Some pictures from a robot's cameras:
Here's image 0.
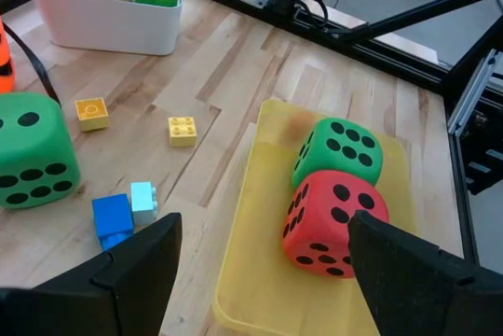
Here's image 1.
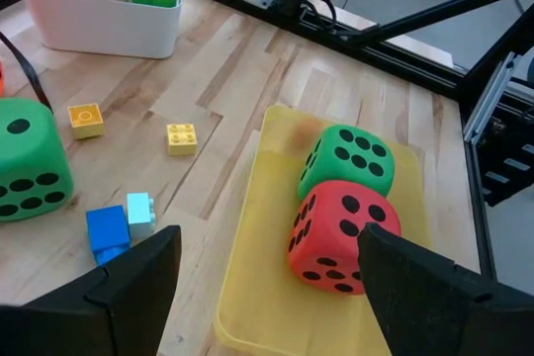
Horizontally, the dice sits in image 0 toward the left.
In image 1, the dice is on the left.
